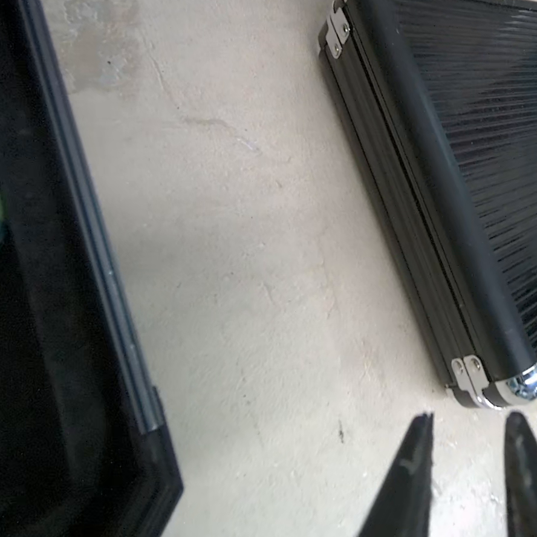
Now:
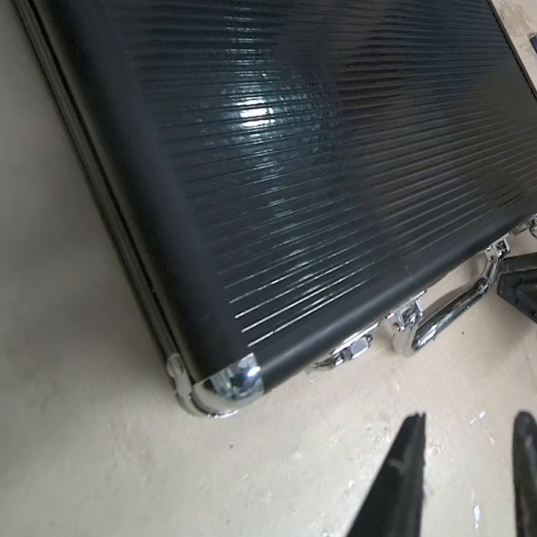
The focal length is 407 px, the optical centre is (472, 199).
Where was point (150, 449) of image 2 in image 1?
[387, 375]
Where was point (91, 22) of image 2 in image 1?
[412, 49]
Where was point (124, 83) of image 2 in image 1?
[428, 92]
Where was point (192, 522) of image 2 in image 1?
hidden
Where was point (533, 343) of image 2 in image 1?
out of view
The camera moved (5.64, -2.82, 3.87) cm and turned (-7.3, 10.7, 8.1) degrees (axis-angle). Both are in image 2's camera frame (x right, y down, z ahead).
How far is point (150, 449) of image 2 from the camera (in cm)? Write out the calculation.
Same point in image 1: (387, 375)
Lens distortion: small, but non-square pixels can throw off triangulation
Depth ≈ 15.7 cm
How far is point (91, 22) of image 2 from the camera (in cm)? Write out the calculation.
Same point in image 1: (412, 49)
Lens distortion: small, but non-square pixels can throw off triangulation
Depth ≈ 14.2 cm
